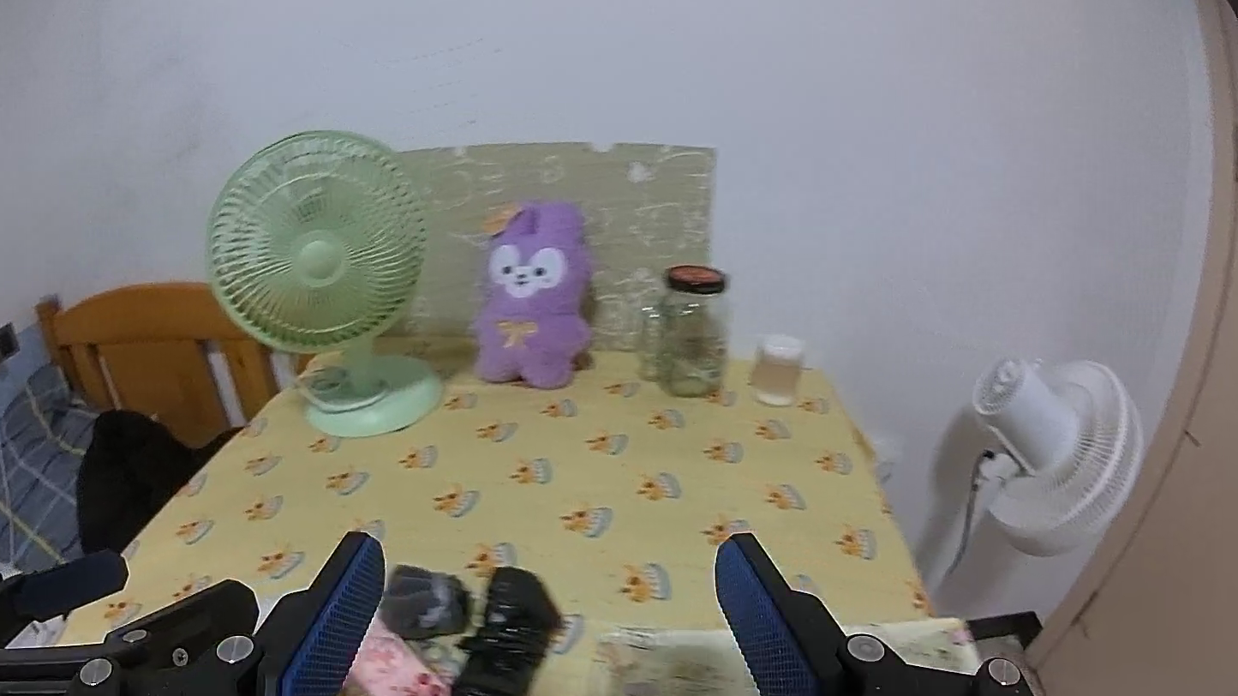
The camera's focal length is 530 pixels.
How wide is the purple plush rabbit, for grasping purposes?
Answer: 110 millimetres
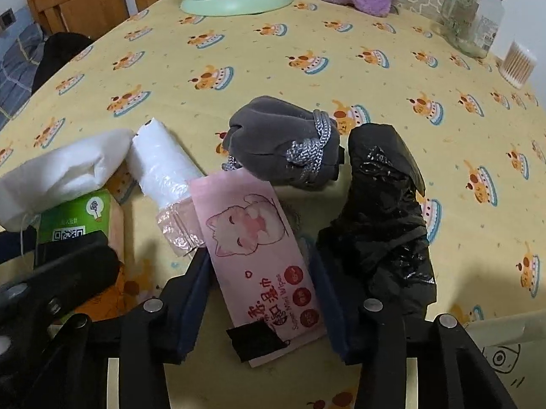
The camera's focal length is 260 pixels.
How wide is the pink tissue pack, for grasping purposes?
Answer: 39 millimetres
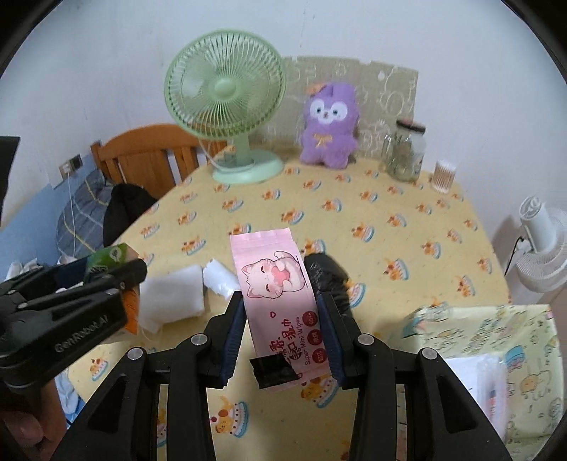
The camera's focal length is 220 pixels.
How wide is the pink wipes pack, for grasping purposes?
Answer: 37 millimetres
